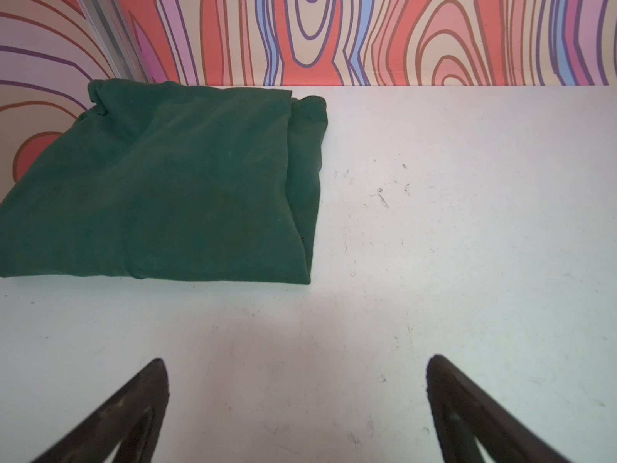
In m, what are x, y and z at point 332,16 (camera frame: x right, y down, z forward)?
(0.031, -0.267, 0.343)

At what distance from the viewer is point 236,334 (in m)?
0.167

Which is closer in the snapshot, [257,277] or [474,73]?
[257,277]

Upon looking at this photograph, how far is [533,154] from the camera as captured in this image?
0.905 ft

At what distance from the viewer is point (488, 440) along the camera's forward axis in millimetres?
70

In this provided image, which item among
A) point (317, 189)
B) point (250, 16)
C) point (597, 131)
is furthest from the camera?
point (250, 16)

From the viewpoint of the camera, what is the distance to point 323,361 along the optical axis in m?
0.159

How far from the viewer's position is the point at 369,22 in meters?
0.347

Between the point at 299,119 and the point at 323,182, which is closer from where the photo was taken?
the point at 323,182

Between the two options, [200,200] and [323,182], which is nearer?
[200,200]

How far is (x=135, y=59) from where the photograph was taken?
37.1cm

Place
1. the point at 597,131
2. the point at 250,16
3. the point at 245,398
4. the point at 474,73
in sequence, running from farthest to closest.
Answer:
the point at 474,73 > the point at 250,16 > the point at 597,131 > the point at 245,398

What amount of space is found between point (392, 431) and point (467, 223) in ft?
0.521

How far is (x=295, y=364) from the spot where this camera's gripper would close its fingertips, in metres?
0.068

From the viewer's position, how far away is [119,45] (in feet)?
1.145

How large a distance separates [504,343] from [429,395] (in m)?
0.104

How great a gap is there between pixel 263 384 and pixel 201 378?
38 mm

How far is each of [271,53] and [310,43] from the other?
59 millimetres

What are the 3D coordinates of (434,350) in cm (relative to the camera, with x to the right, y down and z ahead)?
(7.7, 6.8, 16.4)

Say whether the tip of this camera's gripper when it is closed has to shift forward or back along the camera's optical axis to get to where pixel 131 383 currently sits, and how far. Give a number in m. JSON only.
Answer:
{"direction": "back", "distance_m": 0.020}

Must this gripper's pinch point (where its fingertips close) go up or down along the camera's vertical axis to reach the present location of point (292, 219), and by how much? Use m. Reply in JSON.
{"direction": "up", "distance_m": 0.058}

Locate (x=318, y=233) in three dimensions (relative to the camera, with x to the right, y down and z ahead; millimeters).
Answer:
(7, 2, 215)

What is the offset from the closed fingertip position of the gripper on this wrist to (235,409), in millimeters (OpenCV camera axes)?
(-35, 44, 49)

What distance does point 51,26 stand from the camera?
10.77 inches

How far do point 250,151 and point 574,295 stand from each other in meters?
0.253

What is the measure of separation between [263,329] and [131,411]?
10.1 centimetres

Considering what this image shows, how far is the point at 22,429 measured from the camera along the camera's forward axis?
0.136m
